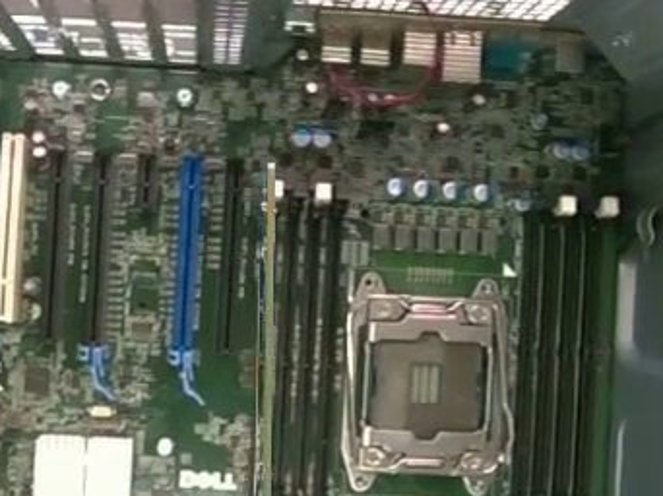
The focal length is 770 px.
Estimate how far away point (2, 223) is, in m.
0.34
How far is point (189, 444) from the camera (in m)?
0.36
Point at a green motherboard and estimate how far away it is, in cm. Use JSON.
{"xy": [109, 210], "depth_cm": 35.9}
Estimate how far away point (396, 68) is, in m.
0.35
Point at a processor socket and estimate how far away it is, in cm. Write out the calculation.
Position in the image: (425, 355)
Endpoints: (425, 472), (428, 296)
Span in pixels = sqrt((428 - 425)**2 + (472 - 296)**2) = 176 px
True span ~ 8.3 cm
Depth = focal length * true span / span in pixels = 770 * 8.3 / 176 = 36.3 cm
